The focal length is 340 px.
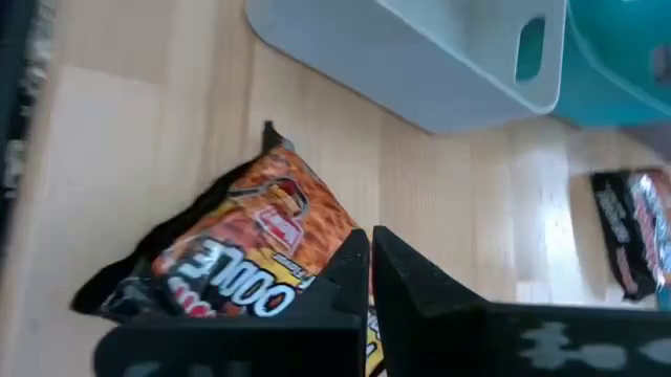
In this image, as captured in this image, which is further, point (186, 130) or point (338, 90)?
point (338, 90)

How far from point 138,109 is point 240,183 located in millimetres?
64

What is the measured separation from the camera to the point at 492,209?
0.275 meters

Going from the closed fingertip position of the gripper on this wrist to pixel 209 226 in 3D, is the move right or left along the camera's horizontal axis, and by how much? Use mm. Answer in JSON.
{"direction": "left", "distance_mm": 64}

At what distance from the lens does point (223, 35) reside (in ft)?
0.629

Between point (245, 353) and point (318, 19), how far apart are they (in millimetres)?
166

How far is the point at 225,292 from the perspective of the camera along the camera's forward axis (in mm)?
142

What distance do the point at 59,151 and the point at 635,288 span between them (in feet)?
1.609

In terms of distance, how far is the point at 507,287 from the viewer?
27.0 cm

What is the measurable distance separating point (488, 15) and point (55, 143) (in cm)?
31.4

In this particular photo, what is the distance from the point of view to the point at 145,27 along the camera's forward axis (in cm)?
17.3

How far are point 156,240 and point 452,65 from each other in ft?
0.533

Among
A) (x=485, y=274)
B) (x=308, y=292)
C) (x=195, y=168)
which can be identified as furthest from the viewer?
(x=485, y=274)

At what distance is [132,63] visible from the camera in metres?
0.168

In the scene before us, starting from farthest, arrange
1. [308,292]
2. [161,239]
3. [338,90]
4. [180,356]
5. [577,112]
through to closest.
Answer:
[577,112] > [338,90] > [161,239] > [308,292] > [180,356]

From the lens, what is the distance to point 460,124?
9.08 inches

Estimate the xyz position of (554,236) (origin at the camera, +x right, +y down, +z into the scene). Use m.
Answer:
(0.201, 0.044, 0.310)

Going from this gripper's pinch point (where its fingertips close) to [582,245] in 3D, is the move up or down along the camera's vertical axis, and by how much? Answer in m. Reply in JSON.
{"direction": "down", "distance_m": 0.037}

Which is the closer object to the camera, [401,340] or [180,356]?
[180,356]

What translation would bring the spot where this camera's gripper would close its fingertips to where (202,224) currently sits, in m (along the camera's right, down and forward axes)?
(-0.067, -0.003, 0.036)

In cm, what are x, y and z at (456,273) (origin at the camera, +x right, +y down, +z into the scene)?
(8.8, 6.2, 24.7)

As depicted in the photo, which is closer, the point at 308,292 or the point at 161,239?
the point at 308,292

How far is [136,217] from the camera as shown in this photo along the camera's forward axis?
159 millimetres

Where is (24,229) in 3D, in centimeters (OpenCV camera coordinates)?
(-13.0, 1.7, 14.1)

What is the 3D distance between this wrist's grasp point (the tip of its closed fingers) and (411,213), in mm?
134

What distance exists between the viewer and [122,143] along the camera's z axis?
0.528ft

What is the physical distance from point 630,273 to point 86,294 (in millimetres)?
464
